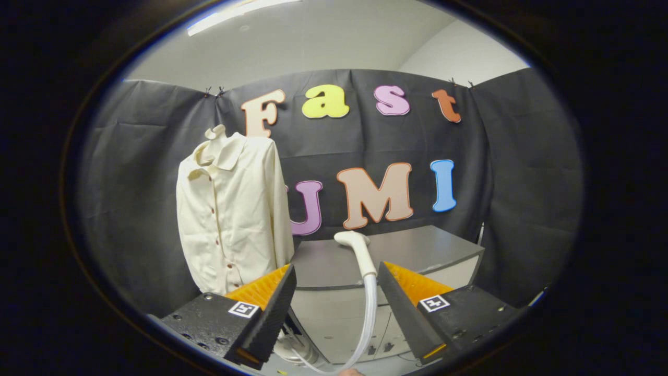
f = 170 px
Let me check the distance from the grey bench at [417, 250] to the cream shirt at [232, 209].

48.7 centimeters.

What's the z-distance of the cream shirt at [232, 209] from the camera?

35.9 centimeters.

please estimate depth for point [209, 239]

34.8 centimeters.

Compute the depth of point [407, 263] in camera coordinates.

32.0 centimeters.

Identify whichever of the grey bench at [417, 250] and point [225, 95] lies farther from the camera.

Point [225, 95].

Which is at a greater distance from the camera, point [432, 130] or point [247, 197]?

Point [432, 130].

